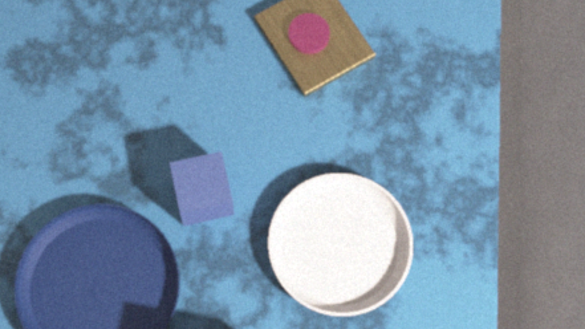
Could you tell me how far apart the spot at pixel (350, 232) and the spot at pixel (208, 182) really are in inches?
4.9 inches
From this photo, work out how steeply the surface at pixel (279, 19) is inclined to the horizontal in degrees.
0°
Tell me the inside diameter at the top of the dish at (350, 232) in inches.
4.4 inches
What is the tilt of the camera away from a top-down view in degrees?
17°
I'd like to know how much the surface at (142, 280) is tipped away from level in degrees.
0°
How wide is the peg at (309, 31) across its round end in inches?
1.4 inches
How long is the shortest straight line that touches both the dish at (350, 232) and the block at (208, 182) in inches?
1.3 inches
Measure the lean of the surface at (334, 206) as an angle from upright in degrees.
90°
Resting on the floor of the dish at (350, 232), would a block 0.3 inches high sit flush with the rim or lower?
yes
